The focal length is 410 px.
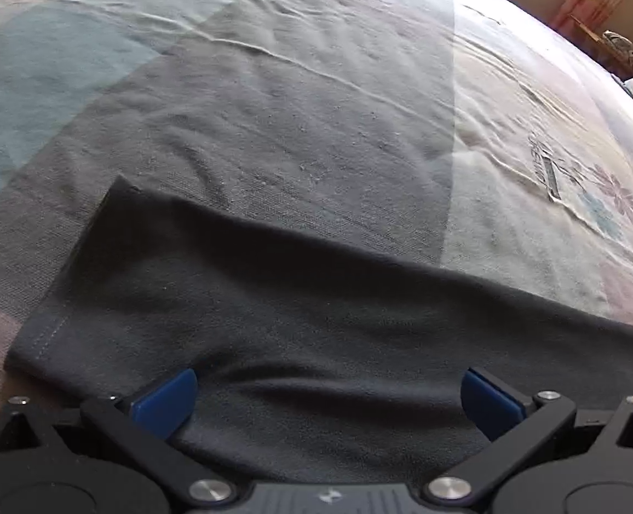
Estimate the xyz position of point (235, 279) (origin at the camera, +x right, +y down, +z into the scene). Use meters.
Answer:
(-0.036, 0.010, 0.179)

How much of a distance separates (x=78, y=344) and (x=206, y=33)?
273mm

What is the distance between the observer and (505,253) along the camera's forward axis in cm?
25.6

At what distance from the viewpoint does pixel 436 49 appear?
1.431 feet

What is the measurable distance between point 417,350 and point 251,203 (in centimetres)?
11.2

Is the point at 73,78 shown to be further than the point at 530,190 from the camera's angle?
No

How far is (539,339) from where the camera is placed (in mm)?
215

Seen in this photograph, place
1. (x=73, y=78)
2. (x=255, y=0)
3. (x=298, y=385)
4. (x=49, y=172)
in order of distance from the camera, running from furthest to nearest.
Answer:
(x=255, y=0) > (x=73, y=78) > (x=49, y=172) > (x=298, y=385)

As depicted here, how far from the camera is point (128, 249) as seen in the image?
16.6 cm

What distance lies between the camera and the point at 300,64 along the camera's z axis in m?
0.305

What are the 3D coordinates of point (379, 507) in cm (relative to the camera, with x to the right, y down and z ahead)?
(0.9, 3.8, 5.3)

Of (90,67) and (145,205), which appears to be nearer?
(145,205)

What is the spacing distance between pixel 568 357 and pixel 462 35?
1.641ft

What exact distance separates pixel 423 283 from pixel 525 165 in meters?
0.222

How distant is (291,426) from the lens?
5.91 inches

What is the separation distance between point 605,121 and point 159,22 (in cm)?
75.0

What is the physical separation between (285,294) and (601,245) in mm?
326

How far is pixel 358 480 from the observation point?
14.5cm

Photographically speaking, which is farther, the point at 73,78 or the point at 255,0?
the point at 255,0

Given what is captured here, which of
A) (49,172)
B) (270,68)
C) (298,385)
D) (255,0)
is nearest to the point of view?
(298,385)

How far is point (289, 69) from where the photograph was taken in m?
0.296

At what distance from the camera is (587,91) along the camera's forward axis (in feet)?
2.281

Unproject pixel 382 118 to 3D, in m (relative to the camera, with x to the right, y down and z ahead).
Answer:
(0.049, -0.105, 0.295)
